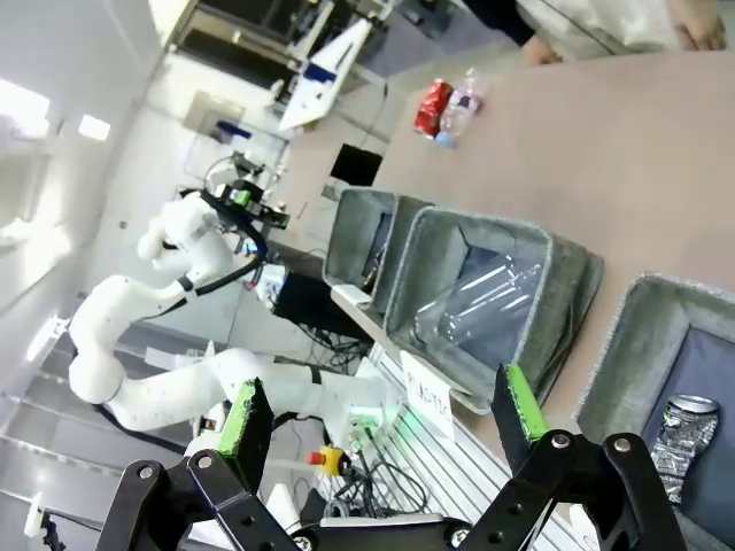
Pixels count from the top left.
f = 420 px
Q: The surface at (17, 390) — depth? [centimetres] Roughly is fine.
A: 279 cm
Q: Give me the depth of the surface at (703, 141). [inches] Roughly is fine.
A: 14 in
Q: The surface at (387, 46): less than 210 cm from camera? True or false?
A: False
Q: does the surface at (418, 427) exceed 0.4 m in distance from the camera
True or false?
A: True
